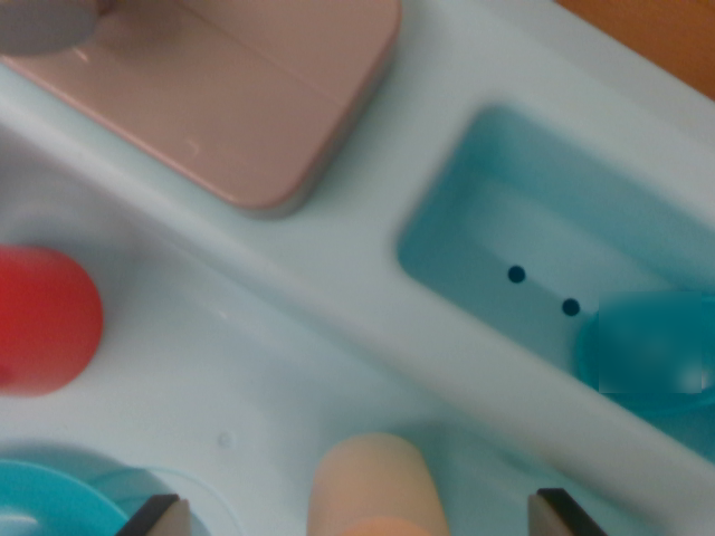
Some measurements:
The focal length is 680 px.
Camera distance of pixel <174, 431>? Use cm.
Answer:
19 cm
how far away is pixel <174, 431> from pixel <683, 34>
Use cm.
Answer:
21 cm
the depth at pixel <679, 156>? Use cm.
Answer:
14 cm
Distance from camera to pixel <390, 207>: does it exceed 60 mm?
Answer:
yep
